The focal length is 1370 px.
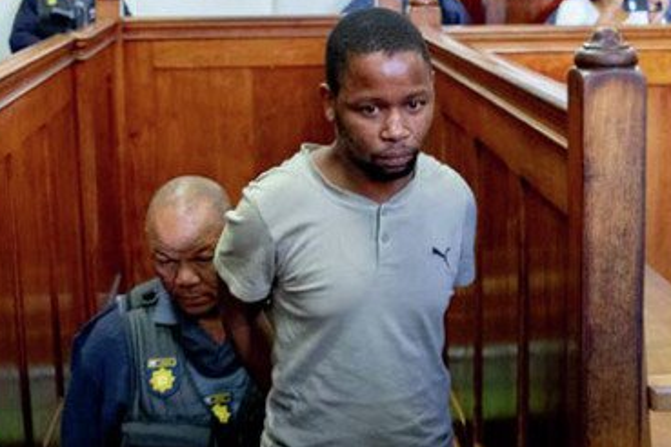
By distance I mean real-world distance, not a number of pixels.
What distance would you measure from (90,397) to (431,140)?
5.04ft

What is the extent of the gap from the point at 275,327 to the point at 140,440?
363mm

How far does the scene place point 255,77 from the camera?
4.86 meters

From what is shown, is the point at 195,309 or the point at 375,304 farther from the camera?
the point at 195,309

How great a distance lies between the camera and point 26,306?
284 cm

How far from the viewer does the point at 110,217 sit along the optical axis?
180 inches

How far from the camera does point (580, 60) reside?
1.74m

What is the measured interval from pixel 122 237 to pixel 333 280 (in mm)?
3018

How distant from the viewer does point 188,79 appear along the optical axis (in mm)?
4843

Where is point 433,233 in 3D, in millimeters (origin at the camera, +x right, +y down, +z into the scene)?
(139, 14, 1923)

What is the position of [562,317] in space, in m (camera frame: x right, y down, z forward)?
(0.34, 0.14, 2.02)

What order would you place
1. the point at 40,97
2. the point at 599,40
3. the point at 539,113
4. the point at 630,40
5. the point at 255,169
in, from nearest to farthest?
the point at 599,40 → the point at 539,113 → the point at 40,97 → the point at 630,40 → the point at 255,169

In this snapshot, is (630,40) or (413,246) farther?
(630,40)

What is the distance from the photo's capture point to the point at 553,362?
2119 millimetres

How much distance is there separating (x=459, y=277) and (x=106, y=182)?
268 cm

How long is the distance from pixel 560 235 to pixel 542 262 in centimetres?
17

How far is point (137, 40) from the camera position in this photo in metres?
4.81

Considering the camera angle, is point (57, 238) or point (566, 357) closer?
point (566, 357)

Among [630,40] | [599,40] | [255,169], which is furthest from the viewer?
[255,169]

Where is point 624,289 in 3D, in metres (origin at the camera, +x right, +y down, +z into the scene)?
(0.39, 0.09, 1.80)

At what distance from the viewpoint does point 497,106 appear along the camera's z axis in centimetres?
245

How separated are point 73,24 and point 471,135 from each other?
3.78 m

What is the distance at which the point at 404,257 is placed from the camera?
6.19 ft
